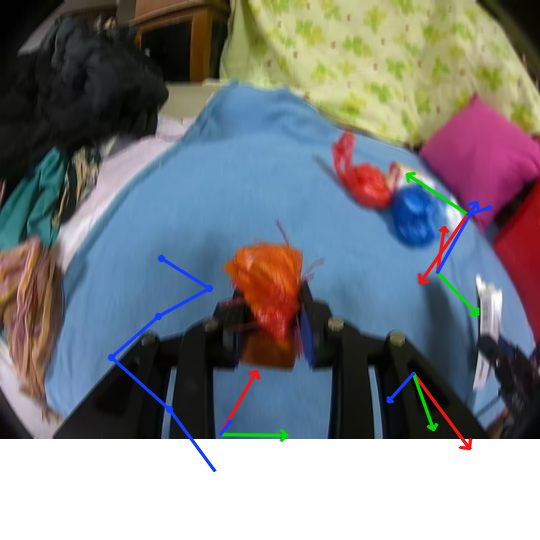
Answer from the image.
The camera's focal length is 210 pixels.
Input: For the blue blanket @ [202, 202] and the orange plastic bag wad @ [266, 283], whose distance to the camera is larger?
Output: blue blanket
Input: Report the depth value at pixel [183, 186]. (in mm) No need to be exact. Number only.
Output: 281
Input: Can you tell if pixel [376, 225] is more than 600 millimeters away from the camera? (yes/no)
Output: no
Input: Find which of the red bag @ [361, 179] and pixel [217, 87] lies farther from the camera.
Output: pixel [217, 87]
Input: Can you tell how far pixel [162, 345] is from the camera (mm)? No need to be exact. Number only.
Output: 68
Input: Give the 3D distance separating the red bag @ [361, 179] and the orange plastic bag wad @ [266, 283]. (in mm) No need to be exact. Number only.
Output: 246
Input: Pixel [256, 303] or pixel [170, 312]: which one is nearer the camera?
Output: pixel [256, 303]
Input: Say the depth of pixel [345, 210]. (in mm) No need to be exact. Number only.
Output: 278
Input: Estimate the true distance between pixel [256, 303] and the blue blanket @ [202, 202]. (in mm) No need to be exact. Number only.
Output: 197
